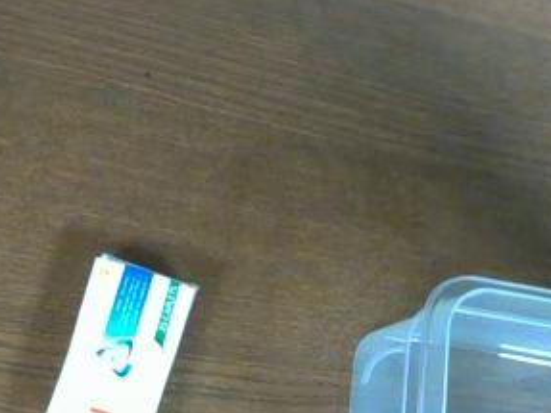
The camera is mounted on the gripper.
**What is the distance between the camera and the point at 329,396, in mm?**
Depth: 329 mm.

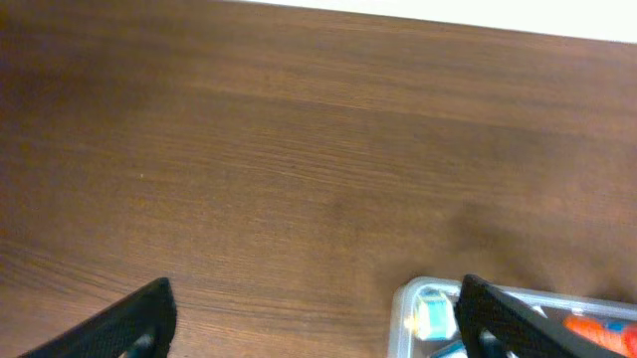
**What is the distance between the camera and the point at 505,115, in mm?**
Depth: 417 mm.

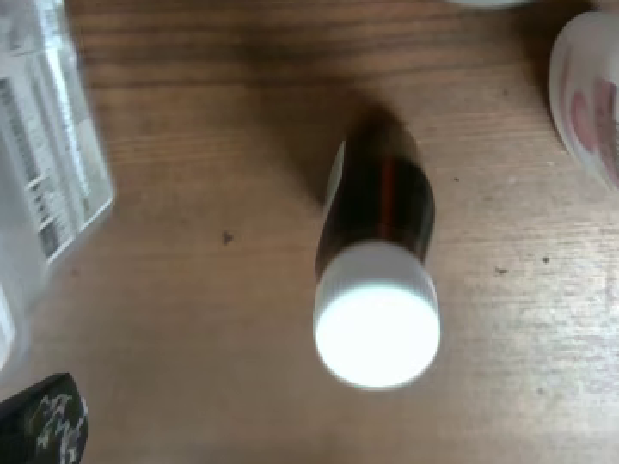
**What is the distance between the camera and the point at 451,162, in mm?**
Depth: 221 mm.

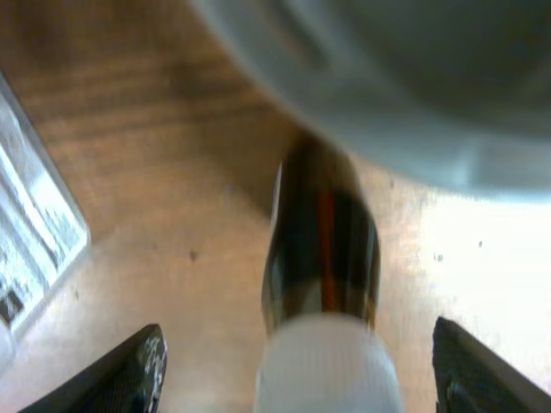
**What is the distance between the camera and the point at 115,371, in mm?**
Depth: 69 mm.

